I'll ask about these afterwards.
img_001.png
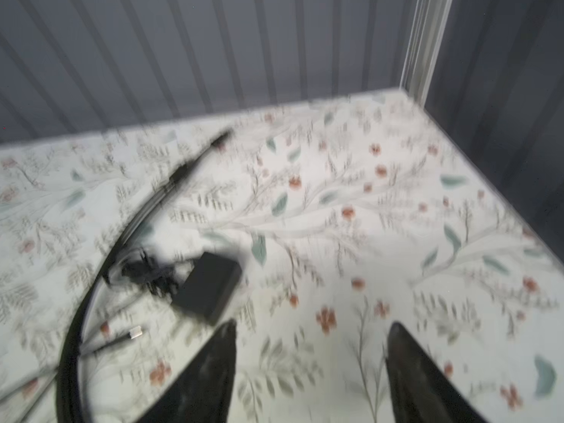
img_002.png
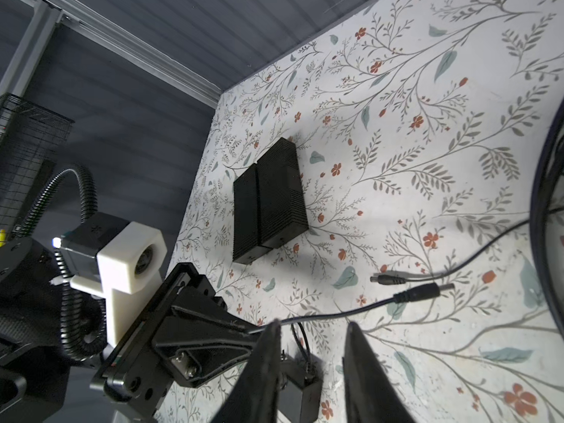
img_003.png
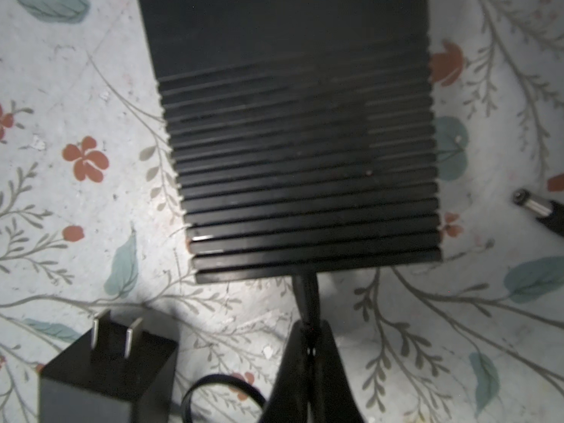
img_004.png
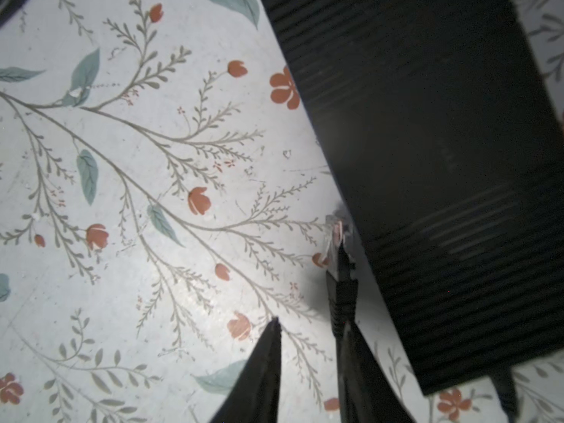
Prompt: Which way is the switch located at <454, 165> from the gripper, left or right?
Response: right

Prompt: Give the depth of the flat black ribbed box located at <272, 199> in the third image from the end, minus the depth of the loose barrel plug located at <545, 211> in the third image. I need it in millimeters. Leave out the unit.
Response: 282

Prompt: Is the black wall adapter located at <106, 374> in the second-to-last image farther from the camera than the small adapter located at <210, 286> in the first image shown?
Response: no

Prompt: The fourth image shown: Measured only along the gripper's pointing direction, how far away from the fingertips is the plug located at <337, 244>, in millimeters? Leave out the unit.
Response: 17

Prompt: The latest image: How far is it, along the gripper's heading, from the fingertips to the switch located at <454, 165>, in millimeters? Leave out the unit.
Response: 9

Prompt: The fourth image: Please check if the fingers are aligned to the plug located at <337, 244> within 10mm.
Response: no

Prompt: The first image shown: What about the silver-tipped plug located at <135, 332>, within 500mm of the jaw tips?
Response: yes

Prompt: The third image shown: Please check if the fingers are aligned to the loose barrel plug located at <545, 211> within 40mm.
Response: no

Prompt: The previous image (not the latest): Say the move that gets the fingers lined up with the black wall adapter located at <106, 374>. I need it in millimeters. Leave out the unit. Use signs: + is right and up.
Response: (-70, -5)

